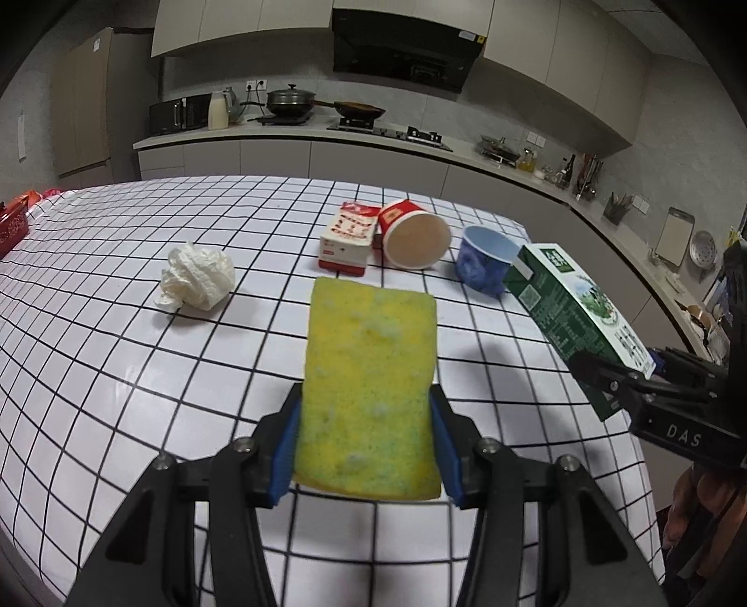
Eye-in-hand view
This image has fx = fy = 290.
Relative to the camera, the carton sits at a depth of 14.2 cm.
From the viewpoint of this photo, the stove is 142.7 cm away.
The crumpled white tissue is at a depth of 19.0 cm.
The depth of the blue cup at column 486, row 259 is 27.3 cm.
To fit around the yellow sponge, the fingers should spread 5.1 cm.
The depth of the black-grid cloth is 16.8 cm.
